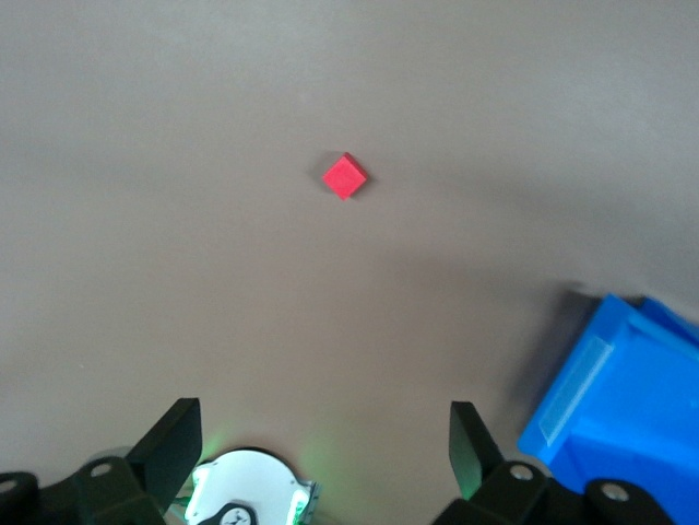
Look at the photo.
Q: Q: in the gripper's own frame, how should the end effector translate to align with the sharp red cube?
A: 2 millimeters right and 134 millimeters up should do it.
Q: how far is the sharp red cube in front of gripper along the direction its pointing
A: Roughly 298 millimeters.
